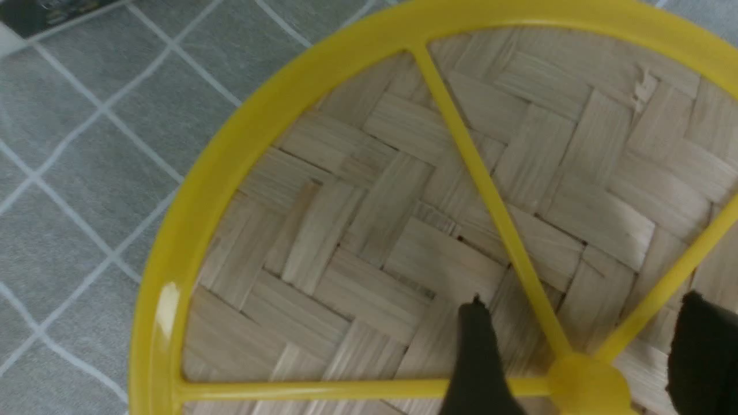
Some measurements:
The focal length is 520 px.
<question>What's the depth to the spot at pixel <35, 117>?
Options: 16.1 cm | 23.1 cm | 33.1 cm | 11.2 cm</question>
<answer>23.1 cm</answer>
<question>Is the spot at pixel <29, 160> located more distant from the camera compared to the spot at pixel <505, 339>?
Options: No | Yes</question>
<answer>Yes</answer>
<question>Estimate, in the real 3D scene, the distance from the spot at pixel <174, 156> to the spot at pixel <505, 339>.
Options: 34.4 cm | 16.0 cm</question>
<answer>16.0 cm</answer>
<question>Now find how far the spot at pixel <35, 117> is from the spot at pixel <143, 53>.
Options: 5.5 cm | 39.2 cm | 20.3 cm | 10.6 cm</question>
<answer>5.5 cm</answer>
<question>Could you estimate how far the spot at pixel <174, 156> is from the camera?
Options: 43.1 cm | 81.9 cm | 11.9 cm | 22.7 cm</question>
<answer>22.7 cm</answer>
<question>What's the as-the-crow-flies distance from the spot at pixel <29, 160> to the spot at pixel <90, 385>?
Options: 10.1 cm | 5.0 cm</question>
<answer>10.1 cm</answer>
